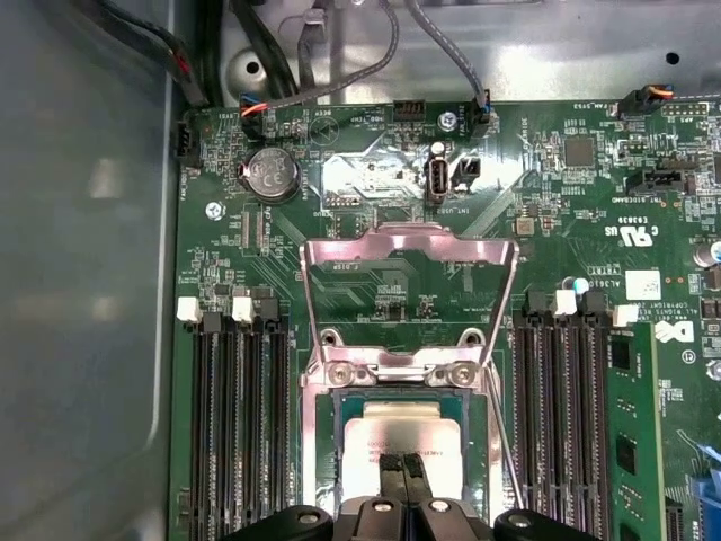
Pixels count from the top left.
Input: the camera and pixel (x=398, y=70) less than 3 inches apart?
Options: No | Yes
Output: No
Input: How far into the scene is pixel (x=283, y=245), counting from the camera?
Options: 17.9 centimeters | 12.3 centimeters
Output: 17.9 centimeters
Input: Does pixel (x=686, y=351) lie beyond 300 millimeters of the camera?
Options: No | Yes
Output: No
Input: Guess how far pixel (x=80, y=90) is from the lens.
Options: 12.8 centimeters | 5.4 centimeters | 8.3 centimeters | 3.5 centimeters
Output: 12.8 centimeters
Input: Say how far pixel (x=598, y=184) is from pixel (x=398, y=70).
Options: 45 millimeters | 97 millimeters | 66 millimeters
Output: 97 millimeters
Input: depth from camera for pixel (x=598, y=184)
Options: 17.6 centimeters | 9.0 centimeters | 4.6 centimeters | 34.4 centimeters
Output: 17.6 centimeters
